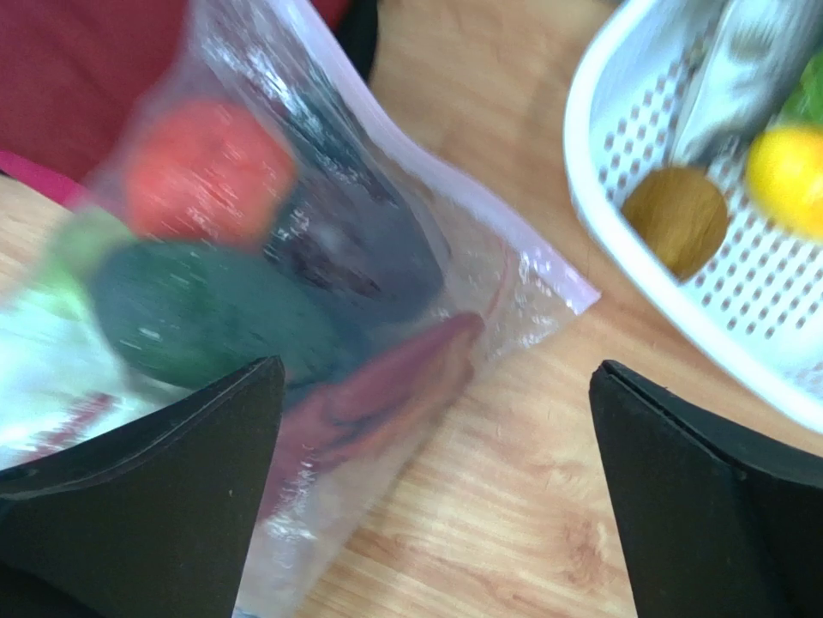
**How far am I from the red cloth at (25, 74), measured at the fingertips in centimeters? Return JSON.**
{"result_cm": 27}

**Is the gap between the fingertips and the bag at (273, 234) smaller than 17 centimetres? Return JSON.**
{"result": true}

